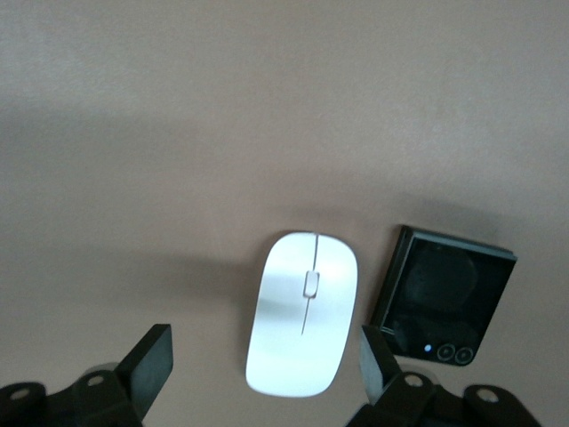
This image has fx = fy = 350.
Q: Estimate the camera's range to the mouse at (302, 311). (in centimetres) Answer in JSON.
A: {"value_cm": 19.7}
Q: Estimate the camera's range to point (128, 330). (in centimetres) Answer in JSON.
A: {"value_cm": 21.4}
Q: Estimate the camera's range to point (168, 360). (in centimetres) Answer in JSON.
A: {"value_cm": 15.0}
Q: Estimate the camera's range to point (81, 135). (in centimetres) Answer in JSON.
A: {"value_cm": 18.6}
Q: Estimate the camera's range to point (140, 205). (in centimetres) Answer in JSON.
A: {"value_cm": 19.7}
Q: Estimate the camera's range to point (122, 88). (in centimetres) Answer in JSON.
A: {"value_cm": 18.2}
